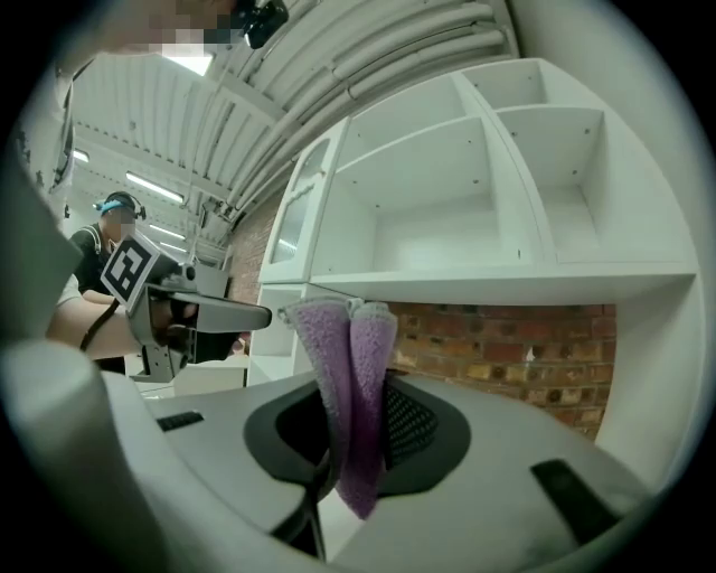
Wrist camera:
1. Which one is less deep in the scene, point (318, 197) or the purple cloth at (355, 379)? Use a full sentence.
Of point (318, 197) and the purple cloth at (355, 379), the camera is closer to the purple cloth at (355, 379).
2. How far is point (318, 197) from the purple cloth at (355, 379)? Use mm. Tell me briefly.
Straight-line distance, point (318, 197) to the purple cloth at (355, 379): 445 mm.
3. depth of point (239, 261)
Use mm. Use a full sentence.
Point (239, 261) appears at a camera distance of 2000 mm.
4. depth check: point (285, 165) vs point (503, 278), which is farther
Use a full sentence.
Of point (285, 165) and point (503, 278), the one farther from the camera is point (285, 165).
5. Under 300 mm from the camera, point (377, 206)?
No.
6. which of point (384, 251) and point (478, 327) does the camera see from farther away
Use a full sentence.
Of point (384, 251) and point (478, 327), the more remote from the camera is point (384, 251).
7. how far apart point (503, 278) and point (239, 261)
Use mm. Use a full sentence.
In the real scene, point (503, 278) and point (239, 261) are separated by 2578 mm, point to point.
